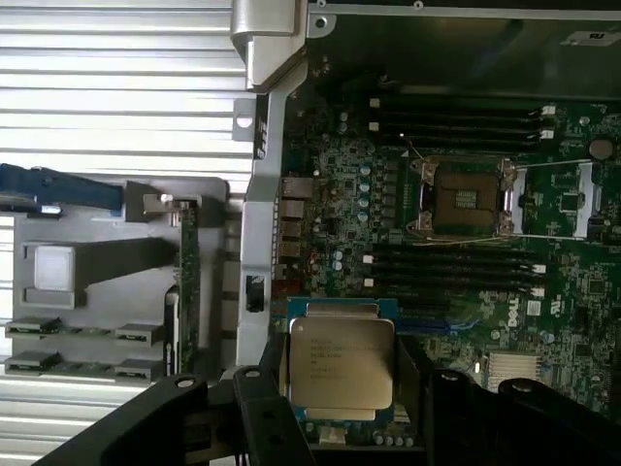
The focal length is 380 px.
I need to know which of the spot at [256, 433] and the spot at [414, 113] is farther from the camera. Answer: the spot at [414, 113]
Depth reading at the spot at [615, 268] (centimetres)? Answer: around 34.0 centimetres
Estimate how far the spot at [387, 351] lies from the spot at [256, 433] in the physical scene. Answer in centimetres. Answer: around 7.4 centimetres
